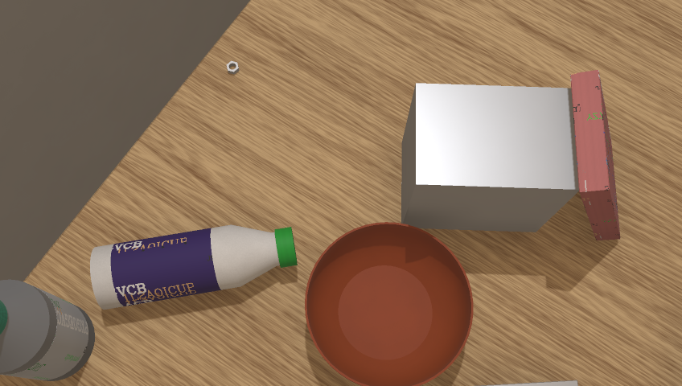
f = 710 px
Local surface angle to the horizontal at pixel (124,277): 21 deg
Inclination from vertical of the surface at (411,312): 90 deg
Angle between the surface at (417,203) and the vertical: 0 deg
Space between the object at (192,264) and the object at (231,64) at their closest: 14.5 cm
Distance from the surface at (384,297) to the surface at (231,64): 24.3 cm
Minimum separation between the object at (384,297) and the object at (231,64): 18.6 cm
